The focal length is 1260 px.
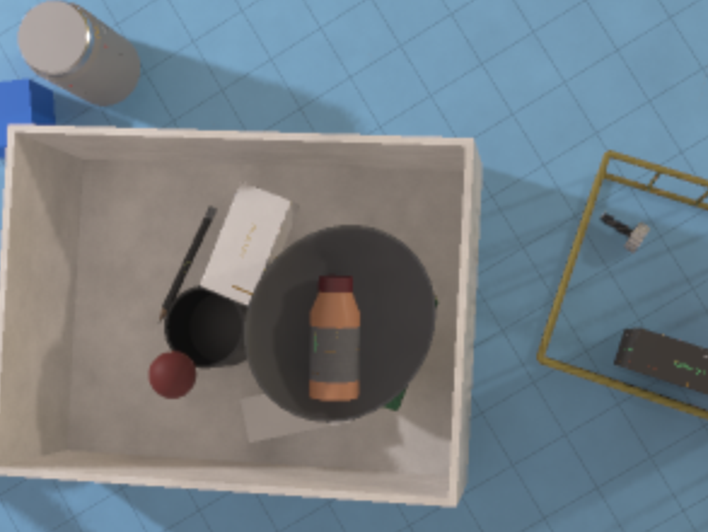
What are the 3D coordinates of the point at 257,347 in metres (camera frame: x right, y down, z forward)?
(-0.082, 0.069, 1.075)

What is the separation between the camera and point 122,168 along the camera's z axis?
1.248m

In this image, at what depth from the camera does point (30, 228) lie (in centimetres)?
113.0

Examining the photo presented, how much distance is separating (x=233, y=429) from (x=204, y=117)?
306 millimetres

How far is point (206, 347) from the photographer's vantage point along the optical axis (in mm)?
1222

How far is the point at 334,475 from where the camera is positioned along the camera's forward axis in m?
1.142

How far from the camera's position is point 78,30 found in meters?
1.115

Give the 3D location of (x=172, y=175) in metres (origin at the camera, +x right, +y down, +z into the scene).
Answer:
(-0.178, -0.089, 1.241)

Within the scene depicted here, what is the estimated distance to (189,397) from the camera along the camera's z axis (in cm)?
122.6

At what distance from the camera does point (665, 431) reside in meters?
1.163

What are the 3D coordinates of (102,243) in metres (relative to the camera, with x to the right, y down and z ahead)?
(-0.248, -0.022, 1.247)

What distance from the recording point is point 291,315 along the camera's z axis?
1.105 metres

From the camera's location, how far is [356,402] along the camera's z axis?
1.111 meters
